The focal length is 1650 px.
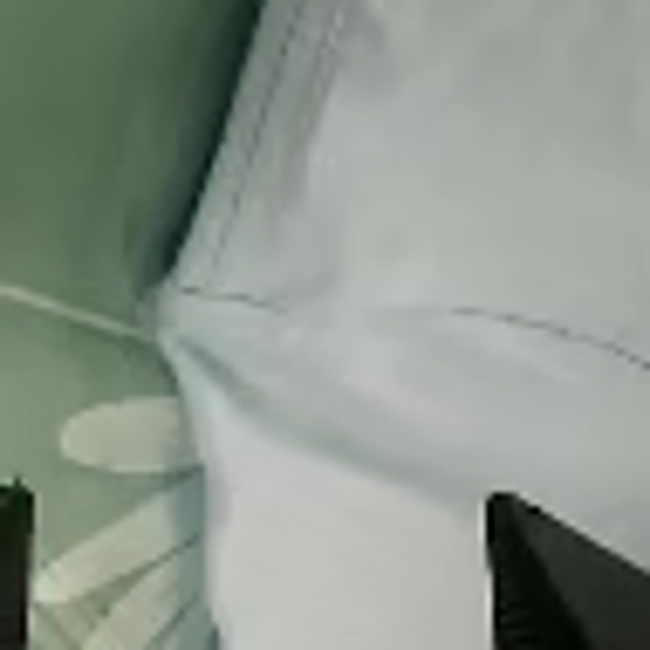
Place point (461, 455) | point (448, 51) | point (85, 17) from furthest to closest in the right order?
point (461, 455) → point (448, 51) → point (85, 17)

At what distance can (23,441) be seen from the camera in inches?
8.67

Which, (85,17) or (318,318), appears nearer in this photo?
(85,17)

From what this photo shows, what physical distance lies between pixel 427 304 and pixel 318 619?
0.067 metres

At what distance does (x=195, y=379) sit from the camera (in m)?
0.234

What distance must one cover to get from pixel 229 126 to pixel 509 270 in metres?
0.078

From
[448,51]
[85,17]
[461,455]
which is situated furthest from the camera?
[461,455]

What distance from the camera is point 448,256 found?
263 millimetres

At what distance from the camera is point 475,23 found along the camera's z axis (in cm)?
23.7

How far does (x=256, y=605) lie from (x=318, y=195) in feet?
0.271

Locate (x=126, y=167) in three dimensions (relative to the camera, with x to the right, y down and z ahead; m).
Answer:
(-0.025, -0.020, 0.206)

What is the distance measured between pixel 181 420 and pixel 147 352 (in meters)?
0.016

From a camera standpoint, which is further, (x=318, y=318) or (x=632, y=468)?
(x=632, y=468)

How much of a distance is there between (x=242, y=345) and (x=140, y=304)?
0.076 ft

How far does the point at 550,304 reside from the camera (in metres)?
0.293

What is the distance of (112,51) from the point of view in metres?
0.195

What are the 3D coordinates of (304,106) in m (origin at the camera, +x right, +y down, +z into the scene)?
(-0.003, -0.030, 0.223)

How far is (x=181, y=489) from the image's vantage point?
0.248 metres

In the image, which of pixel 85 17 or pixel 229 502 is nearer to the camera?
pixel 85 17

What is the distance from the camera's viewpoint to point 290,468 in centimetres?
26.6

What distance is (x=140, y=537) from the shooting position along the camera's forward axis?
249 mm

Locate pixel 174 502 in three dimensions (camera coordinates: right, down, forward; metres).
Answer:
(-0.023, 0.027, 0.249)

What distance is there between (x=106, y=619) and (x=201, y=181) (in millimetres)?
77
